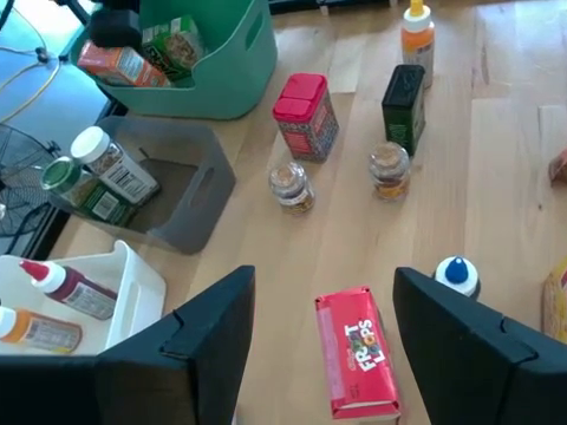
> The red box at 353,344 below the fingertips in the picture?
Yes
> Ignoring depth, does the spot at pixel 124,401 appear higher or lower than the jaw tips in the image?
Lower
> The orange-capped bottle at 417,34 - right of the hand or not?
Yes
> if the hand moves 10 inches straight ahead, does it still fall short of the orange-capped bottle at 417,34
Yes
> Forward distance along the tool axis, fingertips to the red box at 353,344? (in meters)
0.094 meters
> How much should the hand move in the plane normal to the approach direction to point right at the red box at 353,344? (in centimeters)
2.9 centimeters right / 9.6 centimeters down
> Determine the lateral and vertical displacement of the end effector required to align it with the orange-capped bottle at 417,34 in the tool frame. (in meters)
0.128 meters right / 0.100 meters up
